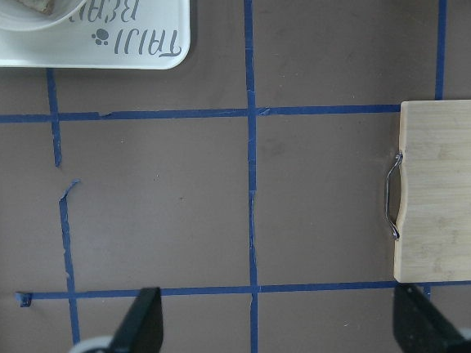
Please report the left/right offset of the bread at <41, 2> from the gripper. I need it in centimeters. 24.7 centimeters to the left
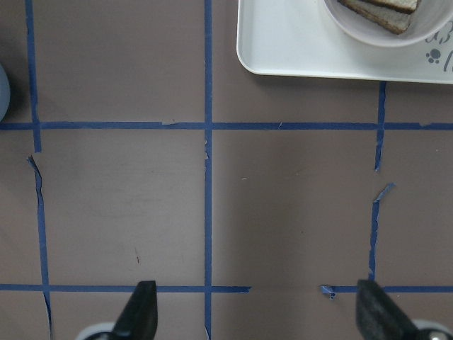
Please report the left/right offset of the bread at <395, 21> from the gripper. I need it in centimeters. 20.2 centimeters to the right
